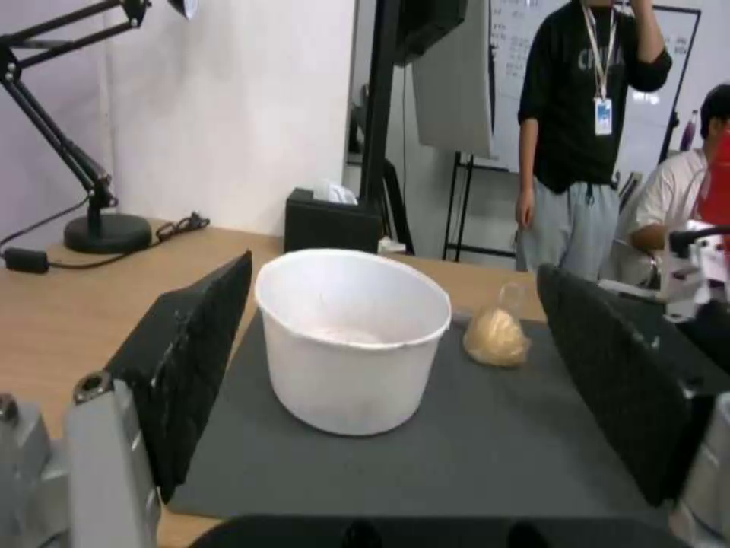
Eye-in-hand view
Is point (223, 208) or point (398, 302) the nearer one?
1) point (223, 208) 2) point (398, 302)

2) point (398, 302)

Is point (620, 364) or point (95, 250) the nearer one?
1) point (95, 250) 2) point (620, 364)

2) point (620, 364)

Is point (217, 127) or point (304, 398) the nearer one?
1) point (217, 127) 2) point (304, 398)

2) point (304, 398)

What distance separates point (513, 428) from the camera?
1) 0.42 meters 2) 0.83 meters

1) 0.42 meters

